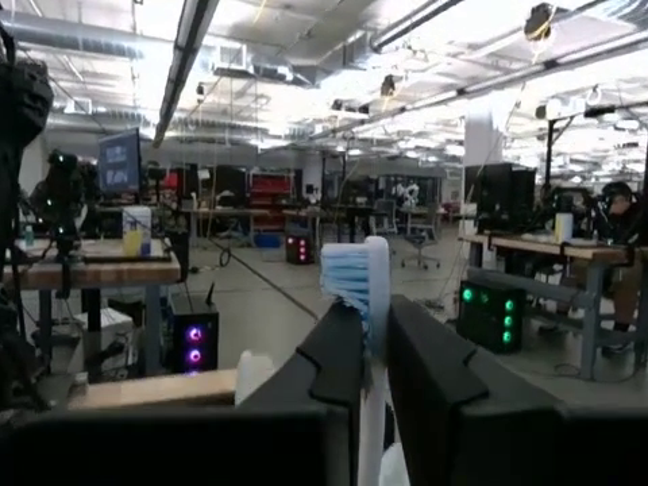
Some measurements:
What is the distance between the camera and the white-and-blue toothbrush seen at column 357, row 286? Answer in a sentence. Seen from the camera, the white-and-blue toothbrush seen at column 357, row 286 lies at a depth of 0.10 m.
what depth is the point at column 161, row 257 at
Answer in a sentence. The range from the camera to the point at column 161, row 257 is 1.79 m.
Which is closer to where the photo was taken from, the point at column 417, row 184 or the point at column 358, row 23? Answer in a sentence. From the camera's viewpoint, the closer of the point at column 417, row 184 and the point at column 358, row 23 is the point at column 358, row 23.
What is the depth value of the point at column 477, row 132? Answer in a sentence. From the viewpoint of this photo, the point at column 477, row 132 is 5.28 m away.
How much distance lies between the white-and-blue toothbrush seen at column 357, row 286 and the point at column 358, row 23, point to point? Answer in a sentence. distance from the white-and-blue toothbrush seen at column 357, row 286 to the point at column 358, row 23 is roughly 4.99 m
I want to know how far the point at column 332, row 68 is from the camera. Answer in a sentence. From the viewpoint of this photo, the point at column 332, row 68 is 5.42 m away.
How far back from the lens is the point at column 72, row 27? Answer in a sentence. The depth of the point at column 72, row 27 is 4.33 m.
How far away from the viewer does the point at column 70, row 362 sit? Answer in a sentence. The estimated depth of the point at column 70, row 362 from the camera is 2.33 m.
